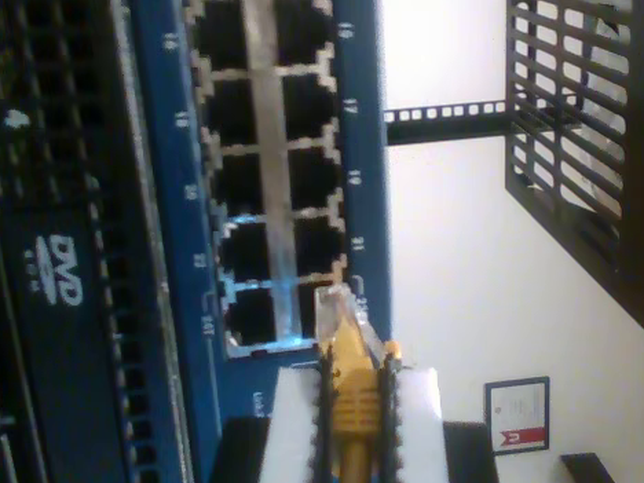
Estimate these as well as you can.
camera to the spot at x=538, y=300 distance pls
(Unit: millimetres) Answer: Estimated at 3025 millimetres.
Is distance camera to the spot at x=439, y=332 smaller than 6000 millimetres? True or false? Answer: true
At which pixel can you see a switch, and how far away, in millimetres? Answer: x=369, y=87, 156 millimetres
